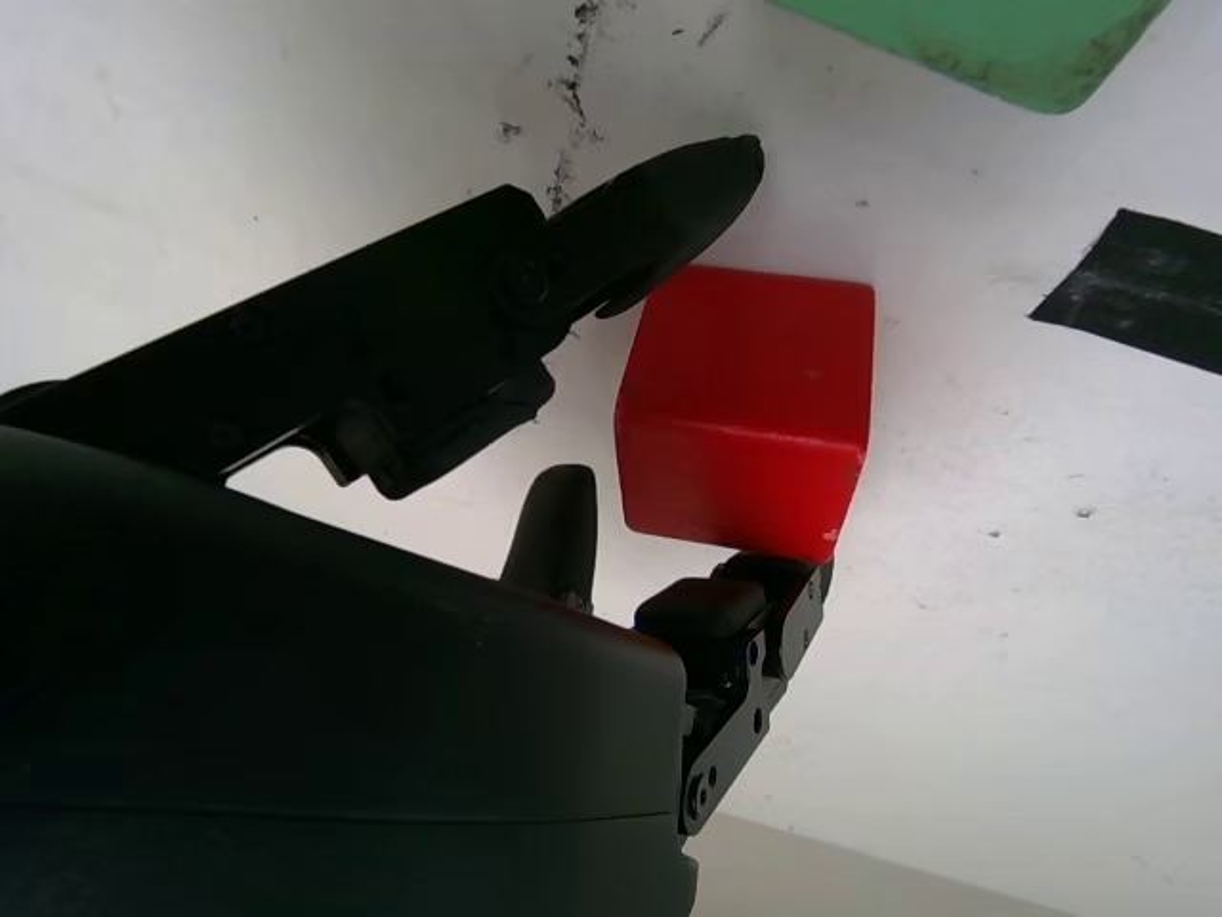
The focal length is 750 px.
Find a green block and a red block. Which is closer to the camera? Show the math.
Green block: pixel (1041, 56), depth ≈ 7.7 cm
Red block: pixel (745, 390), depth ≈ 14.8 cm
Compare the depths: 7.7 < 14.8
Answer: green block
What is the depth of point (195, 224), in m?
0.208
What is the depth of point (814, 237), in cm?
16.4
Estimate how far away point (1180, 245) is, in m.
0.143
